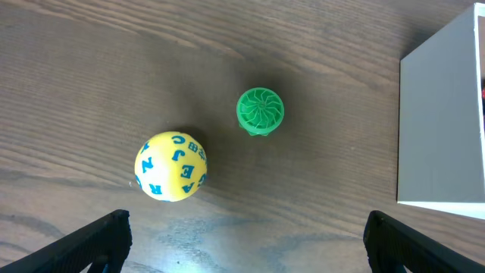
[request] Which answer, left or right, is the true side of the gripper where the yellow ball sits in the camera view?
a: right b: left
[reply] b
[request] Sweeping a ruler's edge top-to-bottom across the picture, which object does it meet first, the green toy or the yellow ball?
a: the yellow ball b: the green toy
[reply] b
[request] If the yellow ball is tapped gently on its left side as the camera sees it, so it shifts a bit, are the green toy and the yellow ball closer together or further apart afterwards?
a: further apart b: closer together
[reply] b
